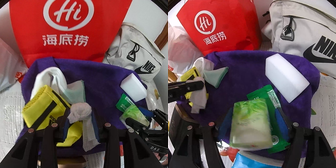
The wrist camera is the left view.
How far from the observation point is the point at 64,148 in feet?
0.337

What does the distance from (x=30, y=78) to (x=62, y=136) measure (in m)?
0.137

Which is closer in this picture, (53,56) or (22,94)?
(22,94)

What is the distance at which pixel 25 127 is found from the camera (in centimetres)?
9.4

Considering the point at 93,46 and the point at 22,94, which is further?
the point at 93,46

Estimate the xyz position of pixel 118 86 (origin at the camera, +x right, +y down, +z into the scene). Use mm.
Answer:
(105, 6, 225)

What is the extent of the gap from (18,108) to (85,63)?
20.2 cm

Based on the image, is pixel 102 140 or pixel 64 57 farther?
pixel 64 57

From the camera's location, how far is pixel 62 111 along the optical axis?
0.401ft

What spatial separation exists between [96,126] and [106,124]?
0.012 metres

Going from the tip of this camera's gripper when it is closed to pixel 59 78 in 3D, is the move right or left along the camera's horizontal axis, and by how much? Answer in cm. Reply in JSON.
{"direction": "left", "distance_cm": 3.6}

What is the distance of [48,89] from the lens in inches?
4.20

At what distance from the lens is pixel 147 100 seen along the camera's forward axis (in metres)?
0.251

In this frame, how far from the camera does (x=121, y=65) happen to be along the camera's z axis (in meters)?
0.243

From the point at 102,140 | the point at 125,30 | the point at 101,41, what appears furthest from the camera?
the point at 125,30

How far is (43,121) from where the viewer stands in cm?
9.6

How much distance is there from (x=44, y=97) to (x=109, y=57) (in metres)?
0.257

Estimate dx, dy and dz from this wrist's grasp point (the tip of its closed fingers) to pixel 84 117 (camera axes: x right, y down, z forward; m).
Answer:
(0.007, 0.003, -0.021)

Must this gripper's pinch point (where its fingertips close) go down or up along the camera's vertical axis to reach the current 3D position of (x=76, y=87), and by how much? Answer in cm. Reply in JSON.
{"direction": "up", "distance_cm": 3.7}

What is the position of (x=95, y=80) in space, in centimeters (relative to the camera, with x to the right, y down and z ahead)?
(3.1, -1.0, 21.5)

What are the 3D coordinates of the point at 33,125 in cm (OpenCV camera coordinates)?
(-7.0, 5.7, 8.2)

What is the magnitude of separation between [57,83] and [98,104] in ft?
0.357

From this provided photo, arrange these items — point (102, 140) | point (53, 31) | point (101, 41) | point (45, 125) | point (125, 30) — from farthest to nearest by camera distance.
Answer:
1. point (125, 30)
2. point (101, 41)
3. point (53, 31)
4. point (45, 125)
5. point (102, 140)

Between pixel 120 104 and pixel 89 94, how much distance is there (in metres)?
0.090

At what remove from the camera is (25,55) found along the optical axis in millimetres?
151

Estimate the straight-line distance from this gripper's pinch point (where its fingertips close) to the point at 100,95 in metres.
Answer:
0.086

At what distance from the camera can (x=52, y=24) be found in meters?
0.105
